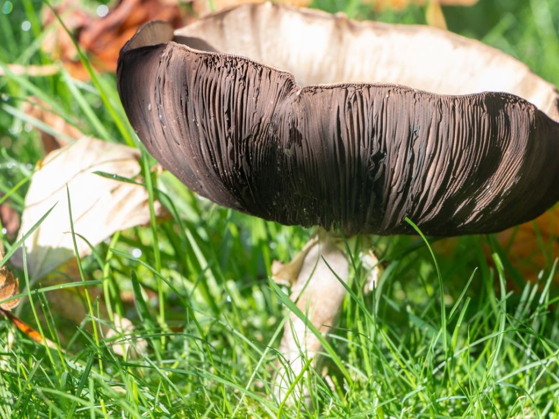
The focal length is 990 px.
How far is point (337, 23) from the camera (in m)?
0.25
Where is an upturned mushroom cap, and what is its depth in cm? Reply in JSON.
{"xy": [348, 120], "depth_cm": 18.1}
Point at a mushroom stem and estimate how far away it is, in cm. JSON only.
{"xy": [315, 308], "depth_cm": 22.5}
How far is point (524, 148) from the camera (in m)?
0.19
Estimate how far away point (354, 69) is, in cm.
24.8
